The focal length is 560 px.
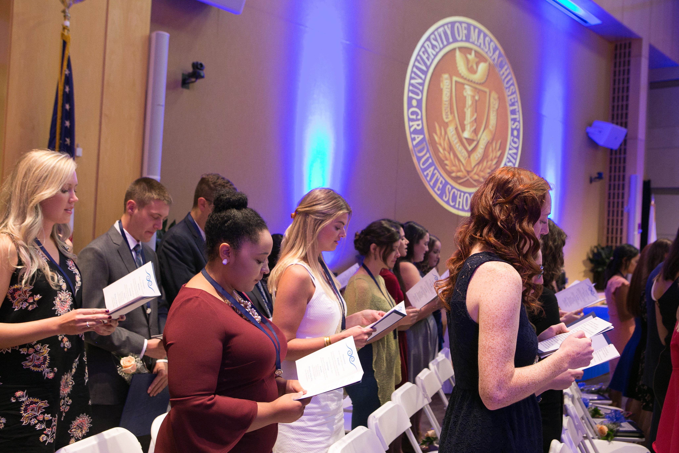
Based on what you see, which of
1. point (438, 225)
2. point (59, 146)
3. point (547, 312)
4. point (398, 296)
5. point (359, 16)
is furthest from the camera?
point (438, 225)

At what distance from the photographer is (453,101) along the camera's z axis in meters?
7.37

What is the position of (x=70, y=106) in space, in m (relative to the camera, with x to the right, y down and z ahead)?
(-1.52, -0.68, 3.18)

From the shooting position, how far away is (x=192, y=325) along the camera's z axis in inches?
53.9

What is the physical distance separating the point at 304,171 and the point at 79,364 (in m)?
3.63

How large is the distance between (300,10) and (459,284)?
463 cm

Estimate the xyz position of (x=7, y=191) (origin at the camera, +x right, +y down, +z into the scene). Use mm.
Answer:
(-1179, -123, 2002)

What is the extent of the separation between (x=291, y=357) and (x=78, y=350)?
0.79m

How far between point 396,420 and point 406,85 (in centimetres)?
501

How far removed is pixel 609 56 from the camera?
442 inches

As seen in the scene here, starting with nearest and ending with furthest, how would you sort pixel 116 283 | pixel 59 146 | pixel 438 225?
pixel 116 283 < pixel 59 146 < pixel 438 225

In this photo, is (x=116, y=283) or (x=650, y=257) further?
(x=650, y=257)

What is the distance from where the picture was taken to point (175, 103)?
14.6ft

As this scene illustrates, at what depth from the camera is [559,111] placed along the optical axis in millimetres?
9719

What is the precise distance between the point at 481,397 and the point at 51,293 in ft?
4.84

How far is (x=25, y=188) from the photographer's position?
1993 mm

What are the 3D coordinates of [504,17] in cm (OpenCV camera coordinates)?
(240, -304, 821)

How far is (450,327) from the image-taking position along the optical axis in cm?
156

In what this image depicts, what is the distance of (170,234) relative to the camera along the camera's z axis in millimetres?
3213

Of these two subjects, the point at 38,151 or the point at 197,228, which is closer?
the point at 38,151

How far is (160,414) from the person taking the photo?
2680 millimetres

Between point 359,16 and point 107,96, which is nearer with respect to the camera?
point 107,96

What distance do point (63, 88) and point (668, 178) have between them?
13.4m
